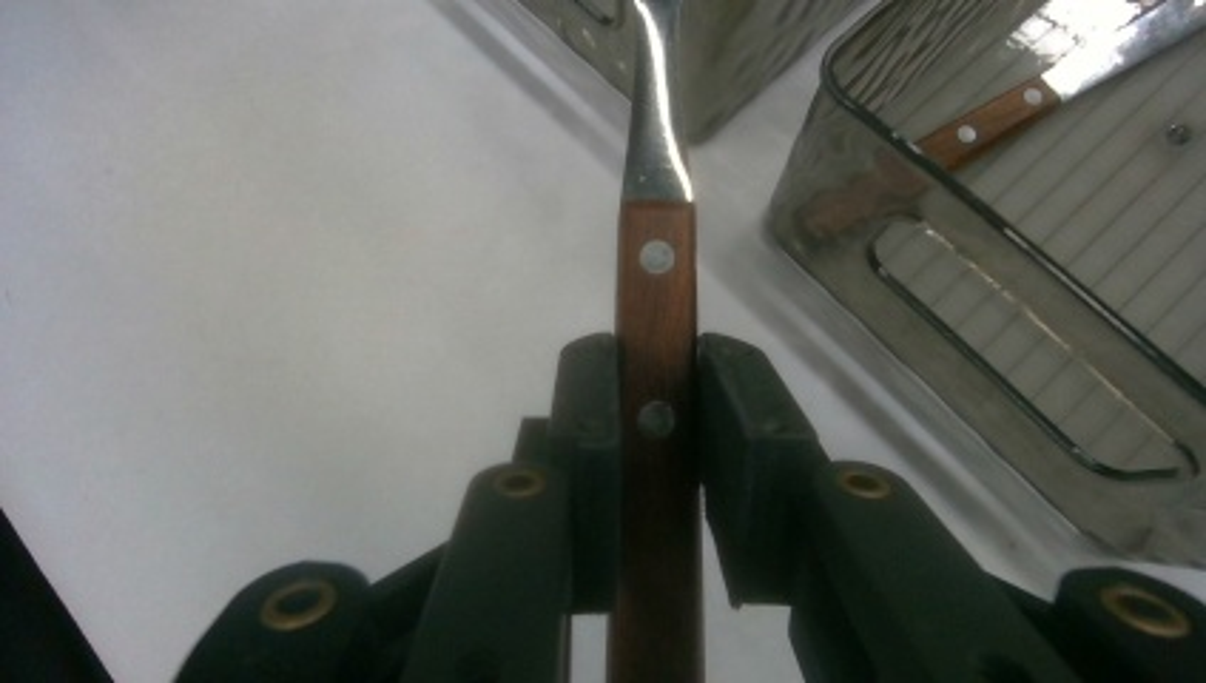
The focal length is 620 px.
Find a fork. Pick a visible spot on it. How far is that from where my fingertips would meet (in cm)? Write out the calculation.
Where the fingertips would meet: pixel (651, 377), depth ≈ 11.2 cm
Fork: pixel (655, 300), depth ≈ 8.8 cm
Forward = object depth - fingertip depth = 8.8 - 11.2 = -2.4 cm
Right of the fingertips ≈ -0.1 cm
Down from the fingertips ≈ -1.2 cm
Distance = √(forward² + right² + down²) = √((-2.4)² + (-0.1)² + (-1.2)²) = 2.7 cm
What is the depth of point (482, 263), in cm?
21.0
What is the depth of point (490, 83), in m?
0.23
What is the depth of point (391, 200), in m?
0.22
